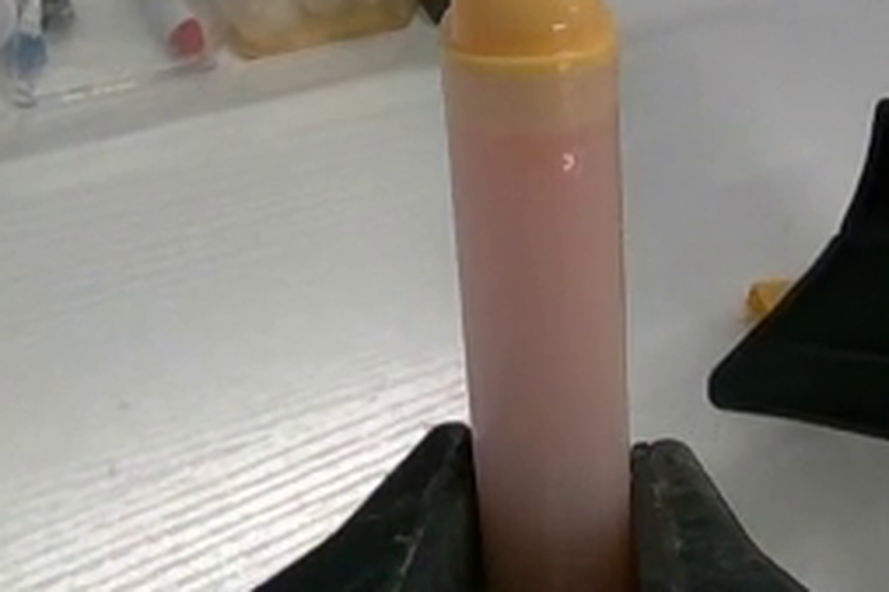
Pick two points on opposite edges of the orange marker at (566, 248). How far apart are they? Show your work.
Real span ≈ 1.4 cm
Endpoints: (461, 254), (625, 246)
Span in pixels = √((625 − 461)² + (254 − 246)²) = 164 px
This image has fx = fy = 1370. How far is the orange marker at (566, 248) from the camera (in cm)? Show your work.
Distance = focal length × real span / span in pixels = 1370 × 1.4 / 164 = 11.7 cm
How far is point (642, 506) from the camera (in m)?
0.12
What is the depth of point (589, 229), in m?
0.11
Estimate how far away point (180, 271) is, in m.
0.44
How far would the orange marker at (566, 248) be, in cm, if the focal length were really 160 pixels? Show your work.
Distance = focal length × real span / span in pixels = 160 × 1.4 / 164 = 1.4 cm
